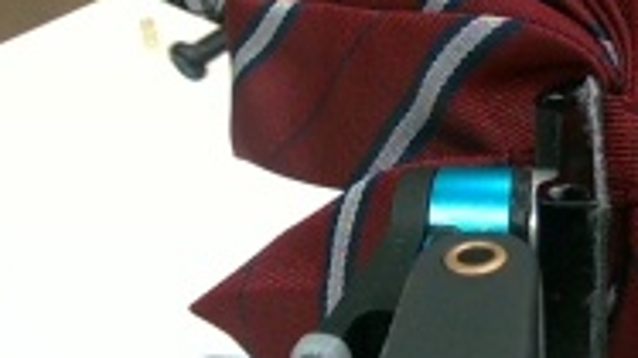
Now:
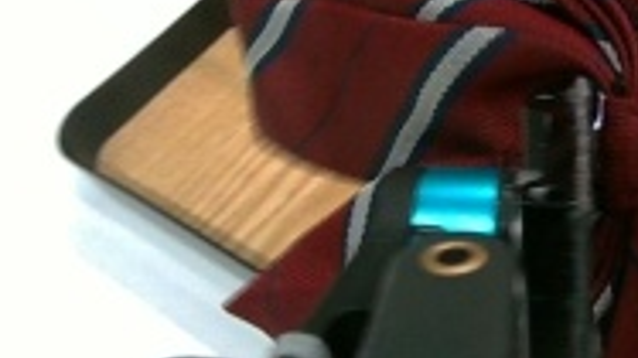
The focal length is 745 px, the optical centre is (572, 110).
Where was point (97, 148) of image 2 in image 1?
out of view
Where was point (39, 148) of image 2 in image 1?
out of view
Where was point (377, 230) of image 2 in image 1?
on the gripper
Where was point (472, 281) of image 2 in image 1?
on the gripper
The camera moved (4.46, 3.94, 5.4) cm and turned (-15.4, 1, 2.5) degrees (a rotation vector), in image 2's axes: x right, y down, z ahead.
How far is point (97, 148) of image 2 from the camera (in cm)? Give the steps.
Same point in image 1: out of view, so can't triangulate
Depth ~ 27.3 cm
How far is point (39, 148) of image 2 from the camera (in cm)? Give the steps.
Same point in image 1: out of view, so can't triangulate
Depth ~ 29.7 cm
